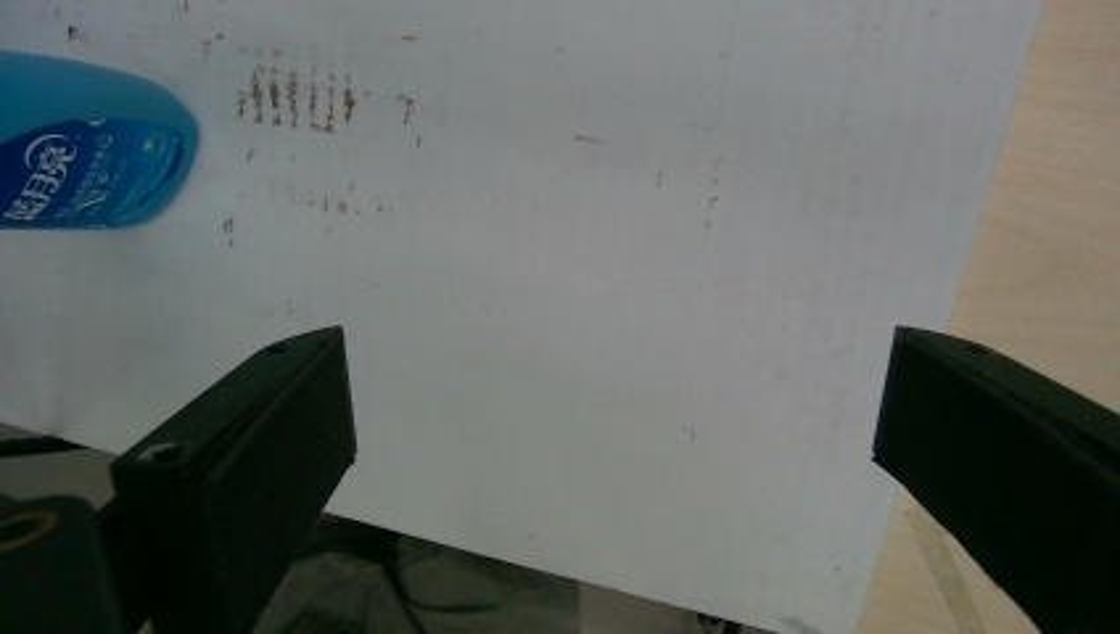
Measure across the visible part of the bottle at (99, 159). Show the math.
Actual size ≈ 8.1 cm
Opposite edges: (99, 67), (99, 225)
Apparent size = 225 - 67 = 158 px
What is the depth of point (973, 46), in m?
0.245
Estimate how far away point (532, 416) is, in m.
0.311
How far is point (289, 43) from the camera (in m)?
0.305
